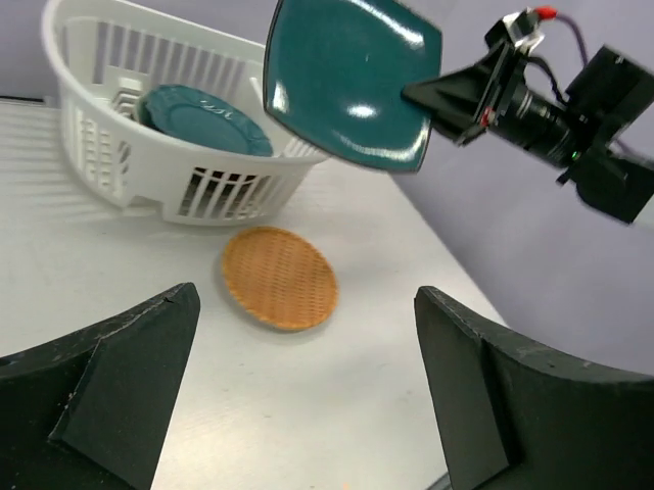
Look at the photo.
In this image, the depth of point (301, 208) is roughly 732 mm.
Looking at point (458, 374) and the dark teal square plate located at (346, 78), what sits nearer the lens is point (458, 374).
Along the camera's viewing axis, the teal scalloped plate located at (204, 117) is 655 mm out.
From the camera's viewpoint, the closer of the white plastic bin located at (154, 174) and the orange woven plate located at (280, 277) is the white plastic bin.
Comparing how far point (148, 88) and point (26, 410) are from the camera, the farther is point (148, 88).
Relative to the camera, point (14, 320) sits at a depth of 401 mm.
